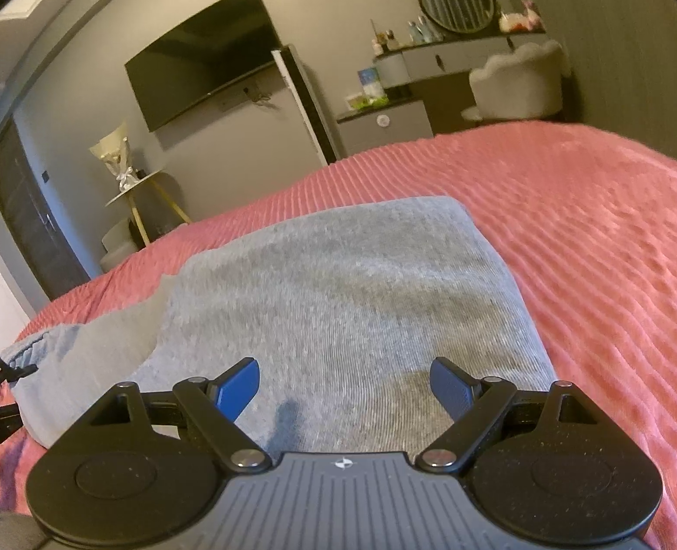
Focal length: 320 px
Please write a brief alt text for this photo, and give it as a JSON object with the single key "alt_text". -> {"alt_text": "A gripper with blue-padded fingers in front of a grey cloth in a bedroom"}
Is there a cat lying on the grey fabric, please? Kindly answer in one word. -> No
The pink bedspread @ (579, 236) is how far from the camera? In metres, please. -> 0.22
How far into the scene is pixel (355, 133), counting from the camera? In metres, please. -> 1.41
Which sits further from the lens, pixel (283, 115) or pixel (81, 246)? -> pixel (81, 246)
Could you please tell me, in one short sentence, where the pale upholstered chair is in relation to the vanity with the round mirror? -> The pale chair is in front of the vanity.
